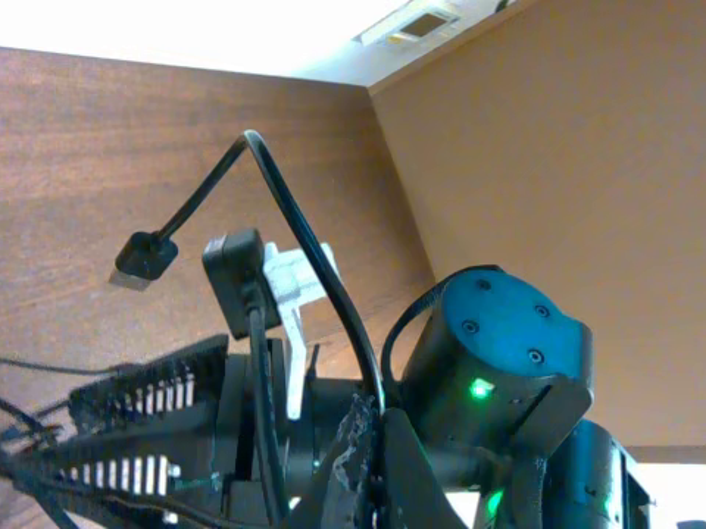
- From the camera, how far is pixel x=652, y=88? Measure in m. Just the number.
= 0.706
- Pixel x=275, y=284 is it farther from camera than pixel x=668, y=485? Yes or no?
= no
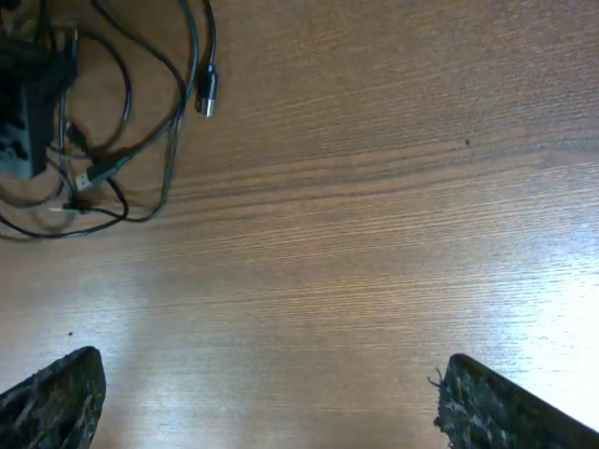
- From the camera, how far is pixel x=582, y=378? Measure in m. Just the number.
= 0.290
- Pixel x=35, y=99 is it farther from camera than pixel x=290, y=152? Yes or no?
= no
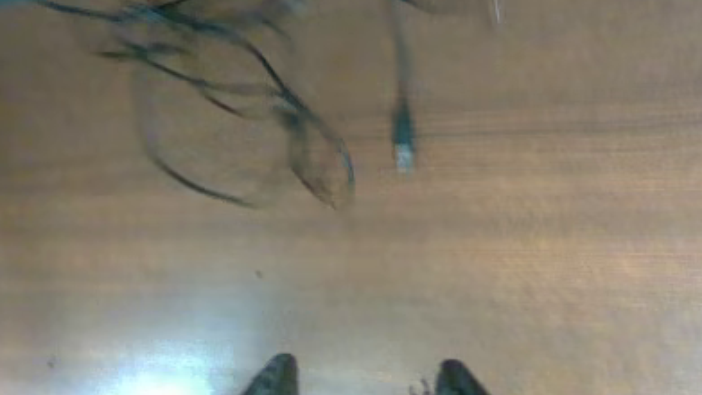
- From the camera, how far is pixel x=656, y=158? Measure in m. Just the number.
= 0.374
